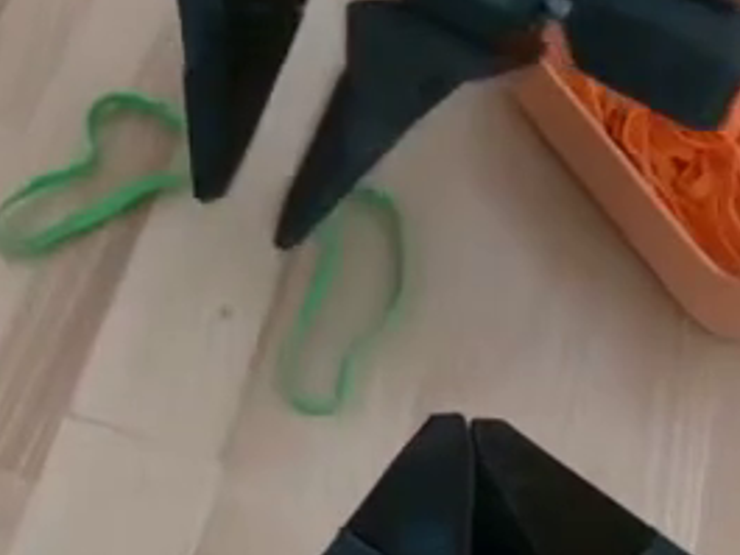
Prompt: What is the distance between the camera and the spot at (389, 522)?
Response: approx. 7.6 cm

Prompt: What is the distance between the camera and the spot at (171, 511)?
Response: approx. 24.7 cm

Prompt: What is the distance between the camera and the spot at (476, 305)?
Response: approx. 28.3 cm

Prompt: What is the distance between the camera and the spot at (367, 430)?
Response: approx. 26.3 cm

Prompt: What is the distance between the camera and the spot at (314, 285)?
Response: approx. 27.8 cm

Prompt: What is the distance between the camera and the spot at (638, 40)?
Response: approx. 15.7 cm

